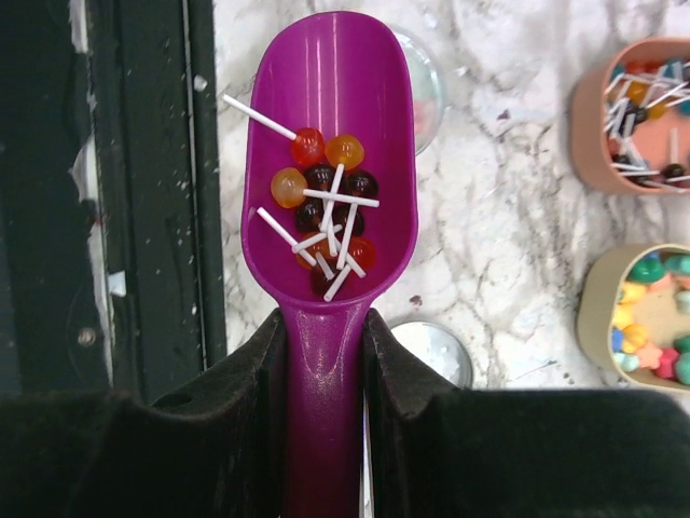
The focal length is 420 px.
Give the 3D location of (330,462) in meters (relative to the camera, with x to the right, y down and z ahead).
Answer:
(-0.005, 0.058, 0.122)

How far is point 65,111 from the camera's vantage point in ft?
0.921

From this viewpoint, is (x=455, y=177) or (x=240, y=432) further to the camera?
(x=455, y=177)

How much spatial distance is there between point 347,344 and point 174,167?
0.750 feet

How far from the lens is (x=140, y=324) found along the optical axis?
0.978 feet

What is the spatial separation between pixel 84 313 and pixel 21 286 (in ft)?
0.148

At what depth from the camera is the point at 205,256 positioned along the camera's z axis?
0.301 meters

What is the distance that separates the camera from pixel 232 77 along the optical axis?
0.292 meters

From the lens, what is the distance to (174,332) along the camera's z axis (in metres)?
0.301

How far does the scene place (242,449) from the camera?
2.61 inches

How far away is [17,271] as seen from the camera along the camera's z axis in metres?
0.284

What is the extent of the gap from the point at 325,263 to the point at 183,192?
0.611ft

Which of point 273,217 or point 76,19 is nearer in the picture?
point 273,217

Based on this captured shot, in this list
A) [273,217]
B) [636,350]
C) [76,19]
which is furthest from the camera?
[636,350]

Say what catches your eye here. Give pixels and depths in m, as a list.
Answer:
- scoop (334, 81): 0.165 m

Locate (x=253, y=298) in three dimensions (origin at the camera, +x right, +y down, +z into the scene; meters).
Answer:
(-0.068, 0.026, 0.305)

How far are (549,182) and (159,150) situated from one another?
0.942 feet

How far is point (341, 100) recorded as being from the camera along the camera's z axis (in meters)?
0.165
